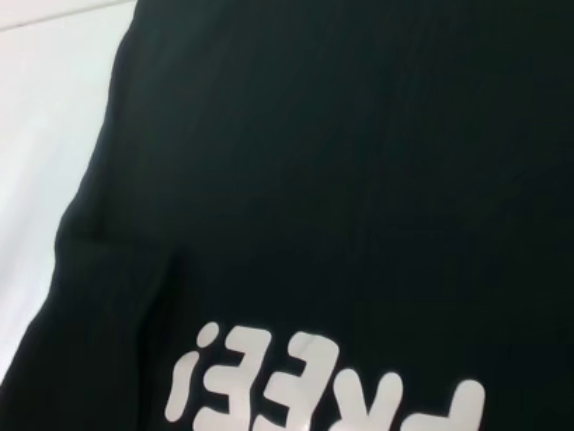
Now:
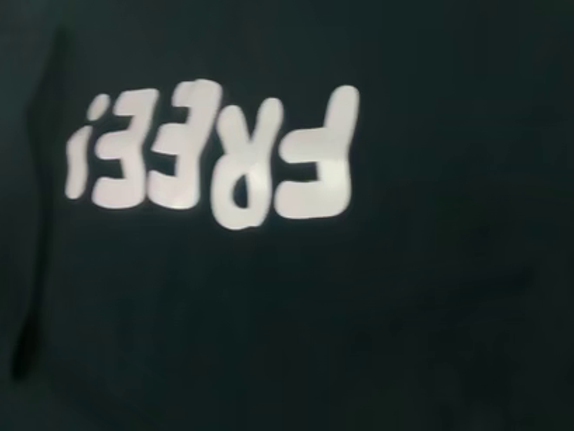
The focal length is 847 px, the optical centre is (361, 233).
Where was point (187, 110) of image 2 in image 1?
[302, 363]
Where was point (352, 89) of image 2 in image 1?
[478, 385]
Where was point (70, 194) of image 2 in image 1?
[170, 416]
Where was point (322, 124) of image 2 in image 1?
[446, 414]
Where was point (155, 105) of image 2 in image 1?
[268, 348]
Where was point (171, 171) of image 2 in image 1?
[280, 422]
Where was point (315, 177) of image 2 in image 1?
out of view
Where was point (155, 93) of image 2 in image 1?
[269, 335]
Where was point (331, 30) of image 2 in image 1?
[461, 321]
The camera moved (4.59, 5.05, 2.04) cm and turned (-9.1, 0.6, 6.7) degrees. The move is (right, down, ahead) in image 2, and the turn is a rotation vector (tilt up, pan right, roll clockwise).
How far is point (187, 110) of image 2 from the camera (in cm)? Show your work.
Match in image 1: (302, 363)
Lens distortion: small
Corrected for the turn = (302, 363) rotated by (9.1, -0.6, -6.7) degrees = (301, 234)
Disparity in y = 234 - 110 = 124 px
Pixels from centre = 234 - 233 = 1 px
Depth = (focal length × move down - pixels from centre × move ahead) / disparity = (847 × 5.05 - 1 × 2.04) / 124 = (4277.35 - 2.04) / 124 = 4275.31 / 124 = 34.5 cm
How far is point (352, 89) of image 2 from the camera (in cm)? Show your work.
Match in image 1: (478, 385)
Lens distortion: small
Corrected for the turn = (478, 385) rotated by (9.1, -0.6, -6.7) degrees = (476, 235)
Disparity in y = 235 - 89 = 146 px
Pixels from centre = 235 - 233 = 2 px
Depth = (focal length × move down - pixels from centre × move ahead) / disparity = (847 × 5.05 - 2 × 2.04) / 146 = (4277.35 - 4.08) / 146 = 4273.27 / 146 = 29.3 cm
